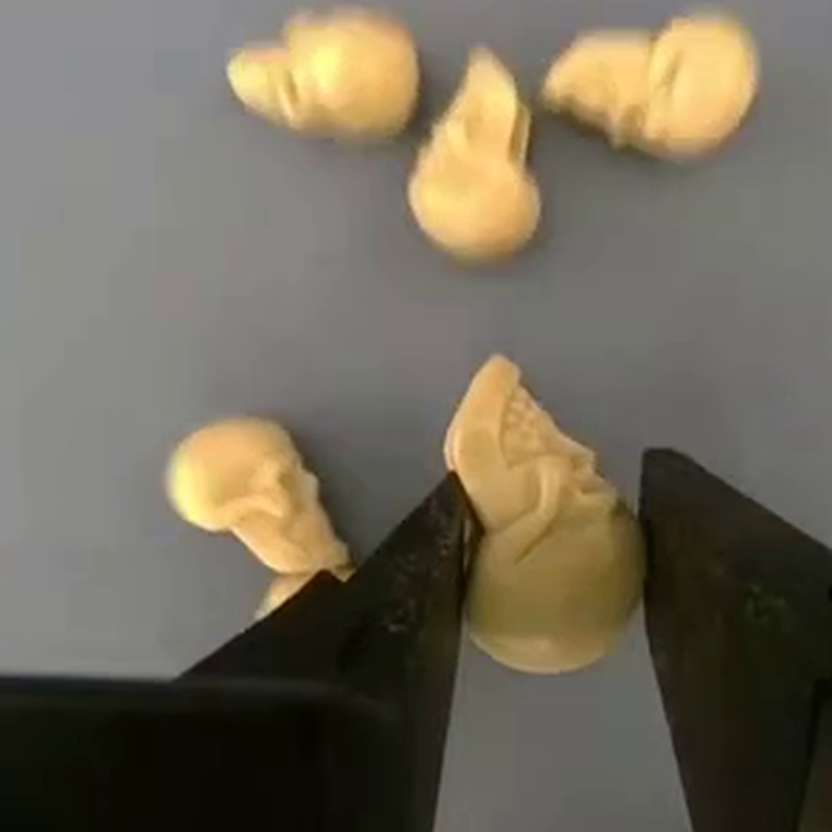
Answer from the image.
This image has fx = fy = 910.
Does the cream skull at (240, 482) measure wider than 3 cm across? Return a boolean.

False

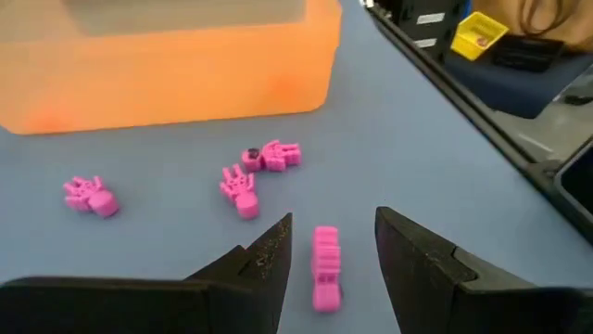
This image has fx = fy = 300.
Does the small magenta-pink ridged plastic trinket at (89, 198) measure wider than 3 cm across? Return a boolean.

False

